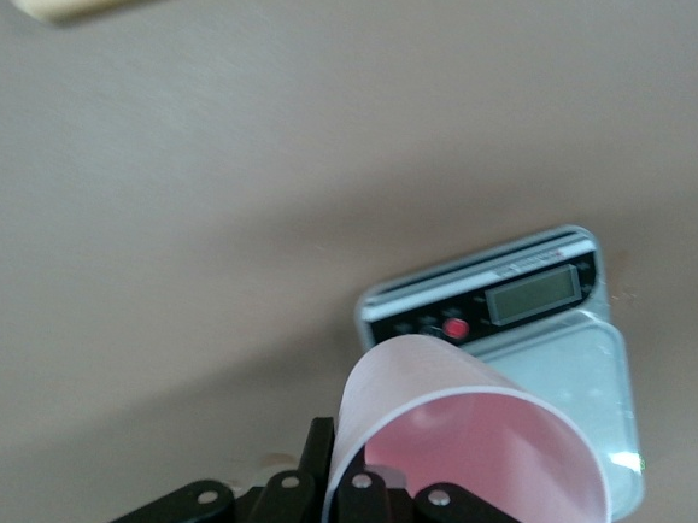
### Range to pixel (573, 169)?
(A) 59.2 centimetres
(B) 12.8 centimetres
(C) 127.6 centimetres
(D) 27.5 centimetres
(D) 27.5 centimetres

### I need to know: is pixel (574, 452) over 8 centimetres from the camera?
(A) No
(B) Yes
(B) Yes

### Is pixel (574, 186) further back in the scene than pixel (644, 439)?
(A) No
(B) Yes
(A) No

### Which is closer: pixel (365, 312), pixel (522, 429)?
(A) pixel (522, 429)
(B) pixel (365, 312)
(A) pixel (522, 429)

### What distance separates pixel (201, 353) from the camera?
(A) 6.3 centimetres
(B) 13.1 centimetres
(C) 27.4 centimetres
(C) 27.4 centimetres

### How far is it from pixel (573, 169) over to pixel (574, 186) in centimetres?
1.0 centimetres

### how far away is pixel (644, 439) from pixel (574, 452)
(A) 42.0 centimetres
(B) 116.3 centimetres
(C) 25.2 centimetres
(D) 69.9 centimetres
(C) 25.2 centimetres

